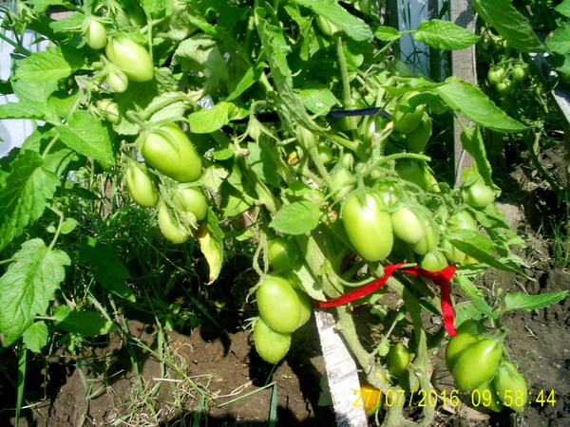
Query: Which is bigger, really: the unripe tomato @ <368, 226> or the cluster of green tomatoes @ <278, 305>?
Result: the cluster of green tomatoes
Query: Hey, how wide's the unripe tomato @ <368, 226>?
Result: approx. 4.4 cm
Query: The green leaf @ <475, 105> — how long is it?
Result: approx. 8.7 cm
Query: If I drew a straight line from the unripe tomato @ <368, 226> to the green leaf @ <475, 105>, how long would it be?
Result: approx. 15.1 cm
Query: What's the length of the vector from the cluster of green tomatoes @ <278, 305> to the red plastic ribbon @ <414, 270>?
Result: approx. 15.7 cm
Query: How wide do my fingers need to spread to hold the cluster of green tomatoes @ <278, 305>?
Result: approx. 5.9 cm
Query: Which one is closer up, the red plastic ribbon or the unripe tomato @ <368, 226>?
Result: the unripe tomato
